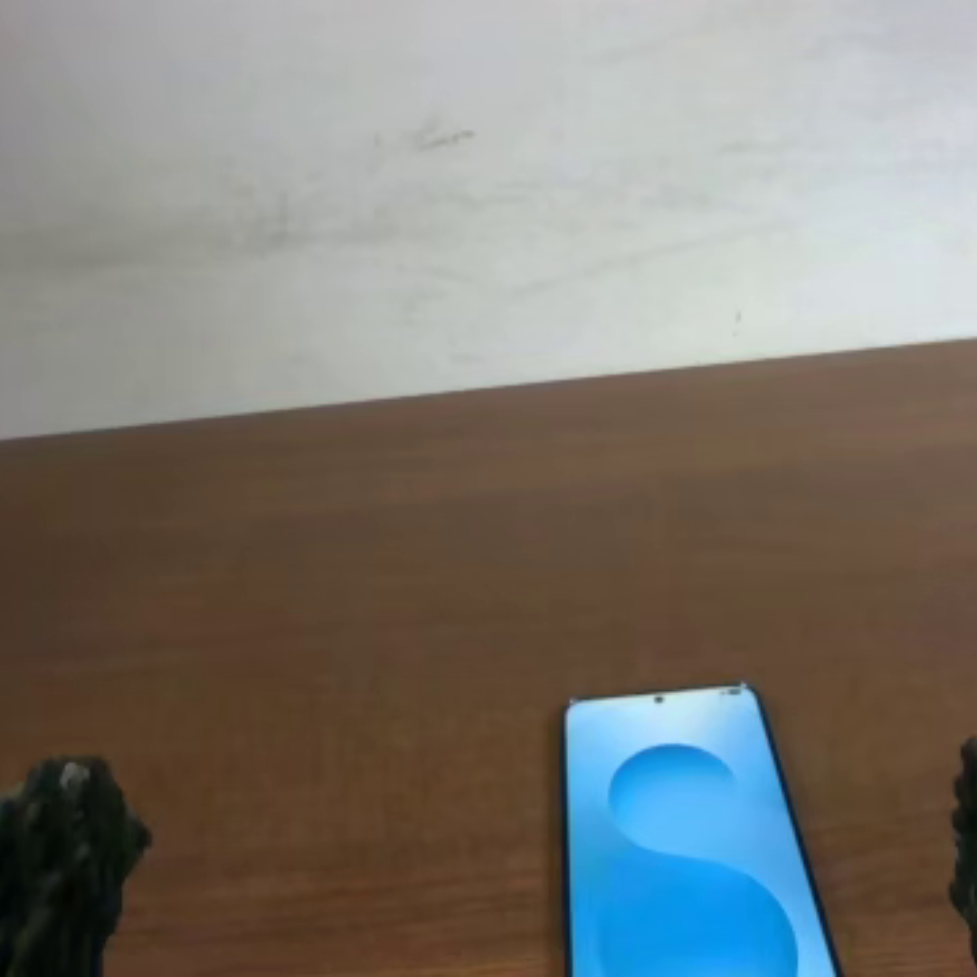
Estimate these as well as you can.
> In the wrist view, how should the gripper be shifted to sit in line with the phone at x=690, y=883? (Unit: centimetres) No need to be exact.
Roughly 4 cm to the right and 15 cm down.
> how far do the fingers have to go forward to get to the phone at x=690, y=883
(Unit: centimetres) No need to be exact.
Looks like 11 cm.
